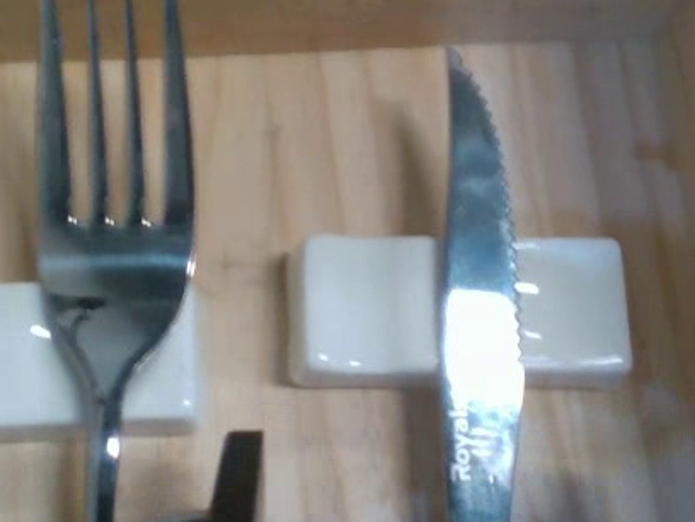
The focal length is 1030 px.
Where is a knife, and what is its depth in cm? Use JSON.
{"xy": [484, 313], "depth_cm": 21.9}
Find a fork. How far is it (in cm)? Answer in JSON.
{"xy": [111, 227], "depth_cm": 21.0}
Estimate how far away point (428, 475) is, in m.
0.226
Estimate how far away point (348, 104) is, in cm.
24.9
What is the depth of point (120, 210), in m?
0.217
